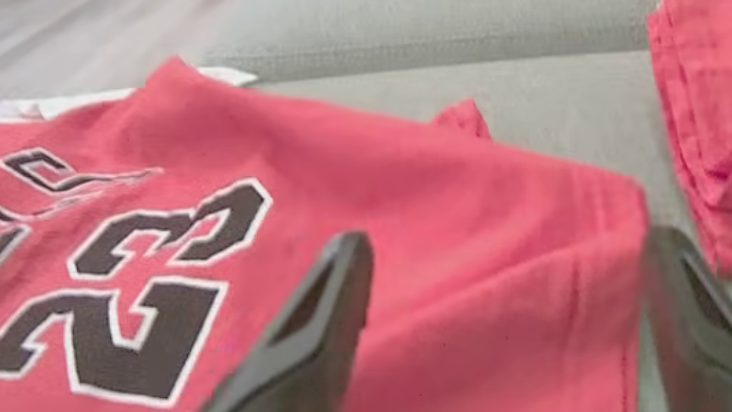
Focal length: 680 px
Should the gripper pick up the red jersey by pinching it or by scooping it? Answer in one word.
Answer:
Pinching
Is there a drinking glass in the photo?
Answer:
No, there is no drinking glass in view.
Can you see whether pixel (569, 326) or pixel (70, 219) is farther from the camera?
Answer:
pixel (70, 219)
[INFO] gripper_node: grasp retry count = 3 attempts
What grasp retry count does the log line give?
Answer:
3 attempts
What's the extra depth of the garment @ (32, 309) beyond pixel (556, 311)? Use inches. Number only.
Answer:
3.0
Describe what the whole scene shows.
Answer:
A red jersey with dark lettering and numbers outlined in white lies on a grey padded surface. Another piece of red fabric sits at the right edge, and a bit of white cloth shows behind the jersey. Two dark gripper fingers reach in from the bottom of the view.
